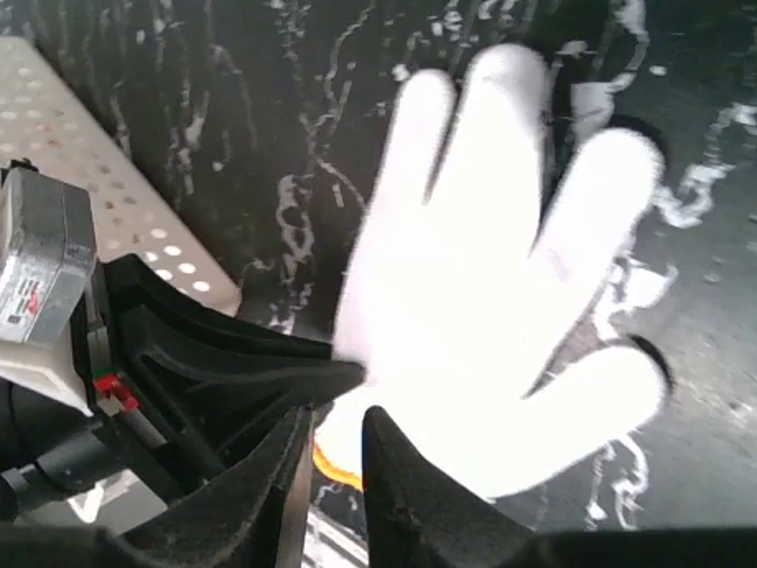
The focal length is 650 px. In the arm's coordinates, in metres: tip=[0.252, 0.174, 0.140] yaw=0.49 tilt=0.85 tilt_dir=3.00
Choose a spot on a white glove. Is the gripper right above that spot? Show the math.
White glove: pixel (458, 307)
Going straight down, the gripper lands at: (572, 292)
Error right in the image ≈ -0.046 m
Error up in the image ≈ -0.018 m
Image right, in the arm's axes = (cos(yaw), sin(yaw)) = (cos(0.49), sin(0.49)) = (0.882, 0.471)
Image up, in the arm's axes = (-sin(yaw), cos(yaw)) = (-0.471, 0.882)
Move = error right × image right + error up × image up = -0.046 × (0.882, 0.471) + (-0.018) × (-0.471, 0.882) = (-0.032, -0.038) m
Goal = tip + move = (0.252, 0.174) + (-0.032, -0.038) = (0.220, 0.136) m
Length of the move = √((-0.032)² + (-0.038)²) = 0.050 m
Lined up (within 0.02 m)? 0.050 ≥ 0.02, so no
